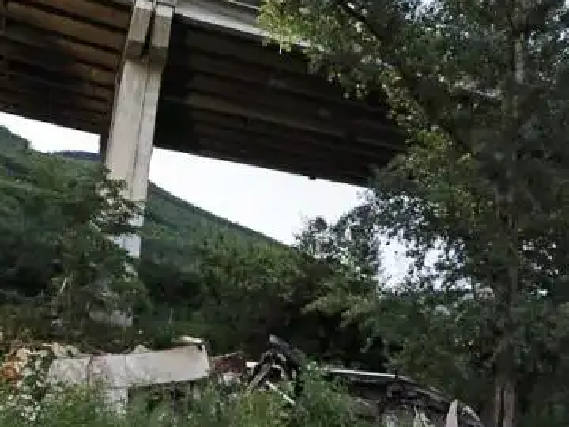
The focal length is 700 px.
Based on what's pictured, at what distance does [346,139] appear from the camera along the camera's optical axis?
2666 cm

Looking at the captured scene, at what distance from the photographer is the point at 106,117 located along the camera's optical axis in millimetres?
27707

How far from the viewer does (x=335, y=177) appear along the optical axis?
103 ft

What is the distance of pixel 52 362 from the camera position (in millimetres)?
8689

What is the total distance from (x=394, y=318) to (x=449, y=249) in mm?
1462

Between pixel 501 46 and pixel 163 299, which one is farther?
pixel 163 299

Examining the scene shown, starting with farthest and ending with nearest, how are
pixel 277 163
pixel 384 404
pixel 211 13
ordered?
pixel 277 163, pixel 211 13, pixel 384 404

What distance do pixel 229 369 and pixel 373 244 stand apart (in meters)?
3.37

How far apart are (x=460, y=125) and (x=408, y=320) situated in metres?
3.39

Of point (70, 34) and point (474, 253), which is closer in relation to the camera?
point (474, 253)

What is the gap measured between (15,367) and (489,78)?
8.39 meters

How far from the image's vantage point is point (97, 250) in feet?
39.5

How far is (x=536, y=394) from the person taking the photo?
11744 millimetres

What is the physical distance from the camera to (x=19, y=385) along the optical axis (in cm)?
762

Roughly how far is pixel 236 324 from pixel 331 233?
5.70m

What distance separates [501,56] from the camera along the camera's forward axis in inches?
437

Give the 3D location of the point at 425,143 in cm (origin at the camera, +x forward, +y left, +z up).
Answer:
(1284, -261, 129)

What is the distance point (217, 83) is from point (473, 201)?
45.7 ft

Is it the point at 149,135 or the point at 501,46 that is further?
the point at 149,135

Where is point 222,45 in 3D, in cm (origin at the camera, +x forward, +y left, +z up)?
(2125, 186, 504)

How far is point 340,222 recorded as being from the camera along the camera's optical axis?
12165 mm

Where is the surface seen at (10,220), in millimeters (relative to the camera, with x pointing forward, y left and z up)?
(23116, 8920, -247)

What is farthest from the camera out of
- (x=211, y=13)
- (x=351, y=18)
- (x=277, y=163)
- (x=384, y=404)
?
(x=277, y=163)
